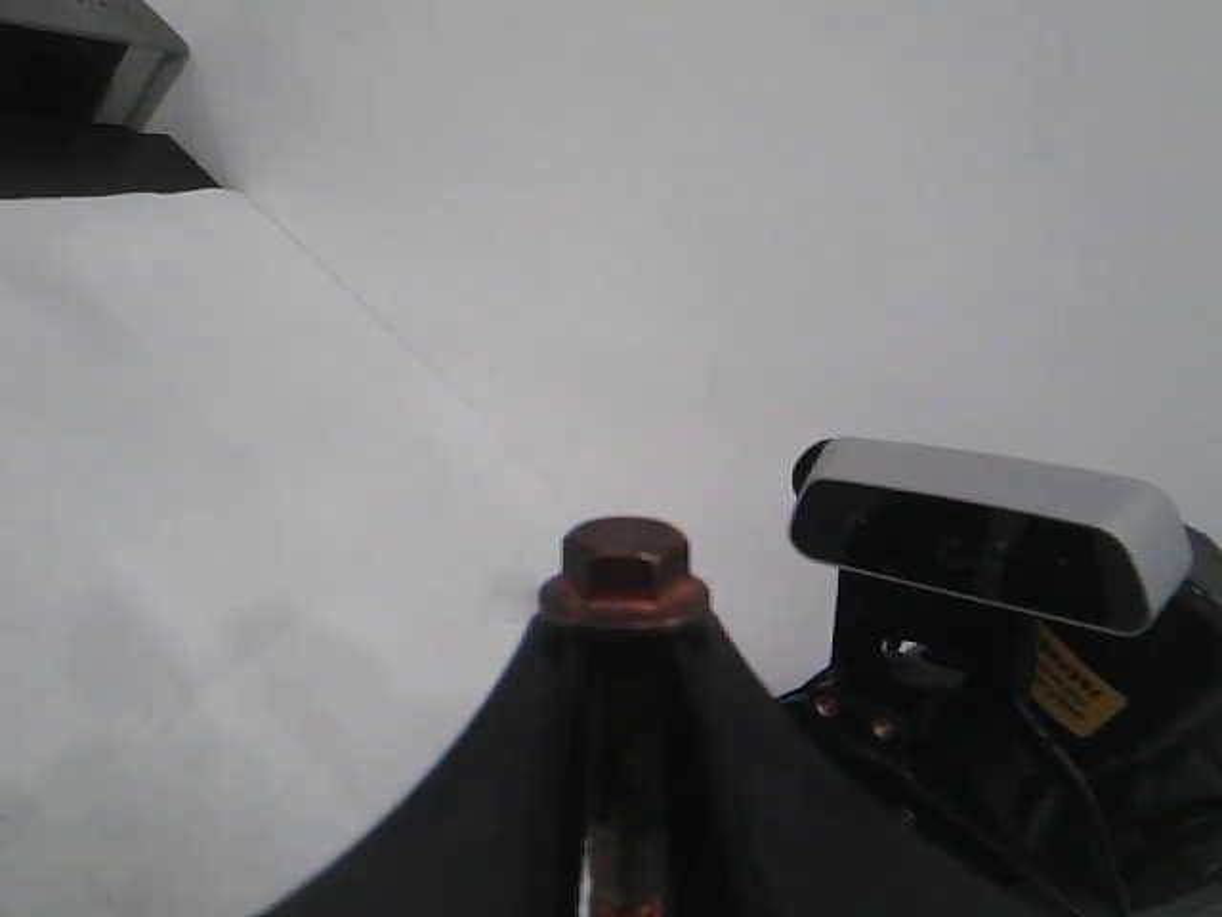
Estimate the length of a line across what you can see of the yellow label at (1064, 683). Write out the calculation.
Actual size: about 1.3 cm
Endpoints: (1043, 707), (1083, 663)
Size in pixels = sqrt((1083 - 1043)^2 + (707 - 663)^2) = 59 px
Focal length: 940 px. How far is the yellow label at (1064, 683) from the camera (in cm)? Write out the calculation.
Distance = focal length * actual size / size in pixels = 940 * 1.3 / 59 = 20.7 cm
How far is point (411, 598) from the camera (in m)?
0.54
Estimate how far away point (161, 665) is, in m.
0.40
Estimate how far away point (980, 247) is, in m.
0.60
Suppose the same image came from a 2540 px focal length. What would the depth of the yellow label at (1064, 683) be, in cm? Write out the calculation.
Distance = focal length * actual size / size in pixels = 2540 * 1.3 / 59 = 56.0 cm
